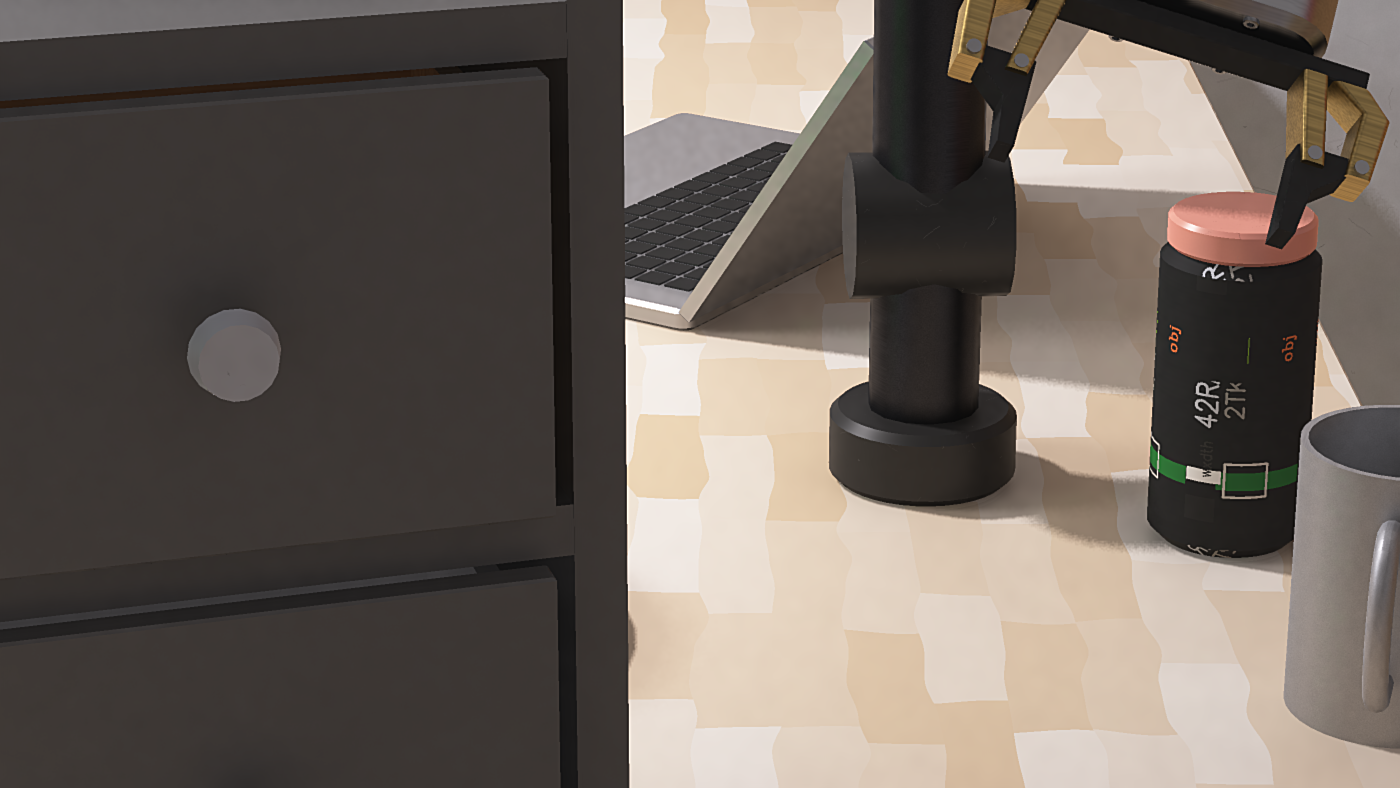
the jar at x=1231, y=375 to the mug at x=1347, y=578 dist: 18 centimeters
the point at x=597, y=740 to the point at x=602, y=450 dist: 10 centimeters
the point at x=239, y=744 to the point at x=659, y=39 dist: 134 centimeters
